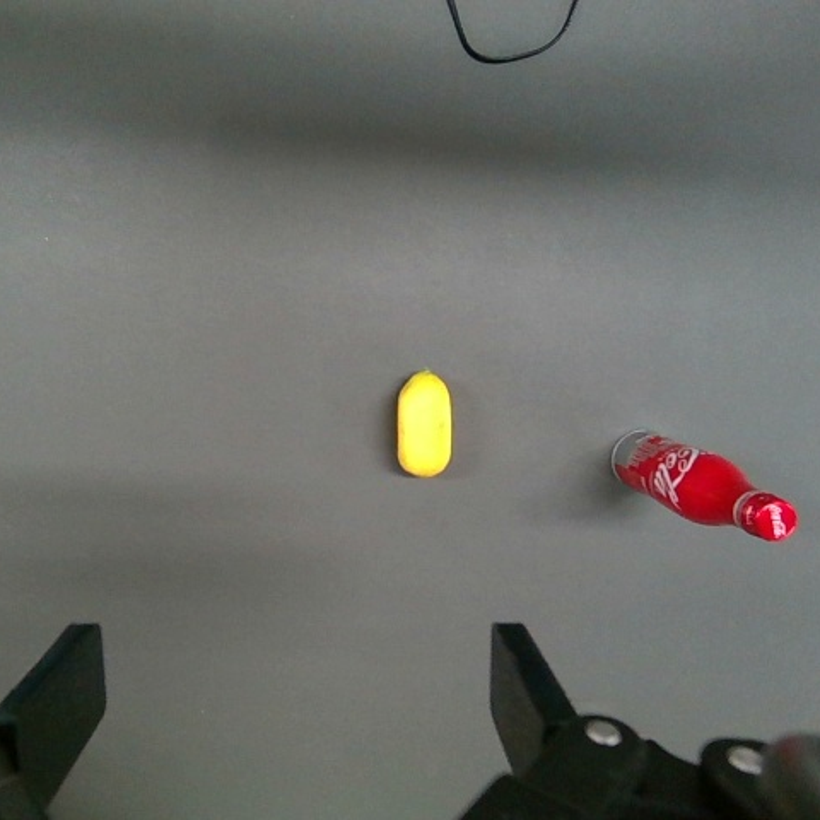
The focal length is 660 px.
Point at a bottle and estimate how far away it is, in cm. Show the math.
Location: (701, 486)
Edges: (693, 519), (715, 455)
Span in pixels = sqrt((715 - 693)^2 + (519 - 455)^2) = 68 px
Real span: about 5.0 cm
Depth = focal length * real span / span in pixels = 660 * 5.0 / 68 = 48.5 cm
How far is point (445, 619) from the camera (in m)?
0.592
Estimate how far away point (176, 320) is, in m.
0.554
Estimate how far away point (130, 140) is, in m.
0.535
